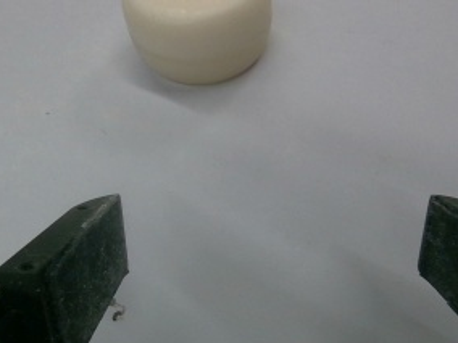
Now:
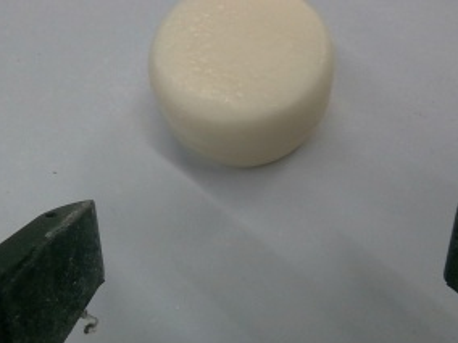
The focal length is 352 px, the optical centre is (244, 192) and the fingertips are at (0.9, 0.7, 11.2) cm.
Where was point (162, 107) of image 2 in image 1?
[134, 29]
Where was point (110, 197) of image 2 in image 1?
[100, 124]
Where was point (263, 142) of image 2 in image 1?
[223, 44]
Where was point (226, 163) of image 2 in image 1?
[195, 81]
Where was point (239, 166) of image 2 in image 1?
[206, 82]
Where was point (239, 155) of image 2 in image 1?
[205, 62]
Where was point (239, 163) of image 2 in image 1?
[206, 77]
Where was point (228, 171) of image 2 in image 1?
[197, 90]
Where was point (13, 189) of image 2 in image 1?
[12, 131]
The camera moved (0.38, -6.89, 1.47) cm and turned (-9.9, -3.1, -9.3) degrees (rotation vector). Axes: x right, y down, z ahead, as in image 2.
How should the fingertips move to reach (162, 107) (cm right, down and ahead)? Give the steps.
In image 1: (134, 29)
Lens distortion: small
With the camera's turn undone = (134, 29) rotated by (9.9, 3.1, 9.3) degrees = (179, -65)
Parallax in y = -65 - 107 = -172 px
Pixels from centre = -65 - 192 = -257 px
Depth = (focal length × move down - pixels from centre × move ahead) / parallax = (352 × (-6.89) - (-257) × 1.47) / (-172) = (-2425.28 - (-377.79)) / (-172) = -2047.49 / (-172) = 11.9 cm
Right of the camera = (x - centre x) × depth / focal length = (162 - 244) × 11.9 / 352 = -2.8 cm
Down from the camera = (y - centre y) × depth / focal length = (107 - 192) × 11.9 / 352 = -2.9 cm
From the fingertips = (right, down, depth) - fingertips = (-2.8, -2.9, 11.9) - (0.9, 0.7, 11.2) = (-3.7, -3.6, 0.7) cm
Is that point where the fingertips would close? no
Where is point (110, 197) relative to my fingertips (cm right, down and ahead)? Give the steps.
In image 1: (100, 124)
Lens distortion: small
With the camera's turn undone = (100, 124) rotated by (9.9, 3.1, 9.3) degrees = (133, 38)
Parallax in y = 38 - 197 = -159 px
Pixels from centre = 38 - 192 = -154 px
Depth = (focal length × move down - pixels from centre × move ahead) / parallax = (352 × (-6.89) - (-154) × 1.47) / (-159) = (-2425.28 - (-226.38)) / (-159) = -2198.9 / (-159) = 13.8 cm
Right of the camera = (x - centre x) × depth / focal length = (110 - 244) × 13.8 / 352 = -5.3 cm
Down from the camera = (y - centre y) × depth / focal length = (197 - 192) × 13.8 / 352 = 0.2 cm
From the fingertips = (right, down, depth) - fingertips = (-5.3, 0.2, 13.8) - (0.9, 0.7, 11.2) = (-6.2, -0.5, 2.6) cm
Is that point where the fingertips would close? no
